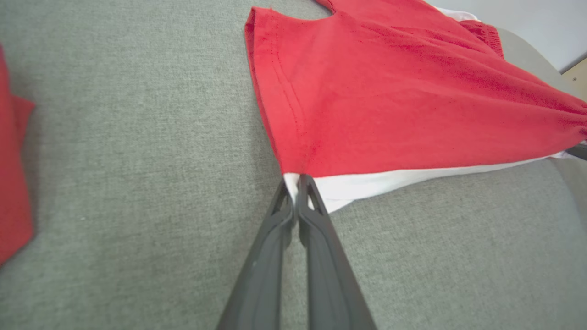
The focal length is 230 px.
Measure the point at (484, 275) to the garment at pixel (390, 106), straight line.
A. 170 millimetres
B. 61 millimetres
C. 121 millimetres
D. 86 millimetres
C. 121 millimetres
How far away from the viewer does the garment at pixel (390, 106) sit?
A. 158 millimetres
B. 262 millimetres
A. 158 millimetres
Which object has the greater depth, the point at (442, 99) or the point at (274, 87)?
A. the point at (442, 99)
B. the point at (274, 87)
A. the point at (442, 99)
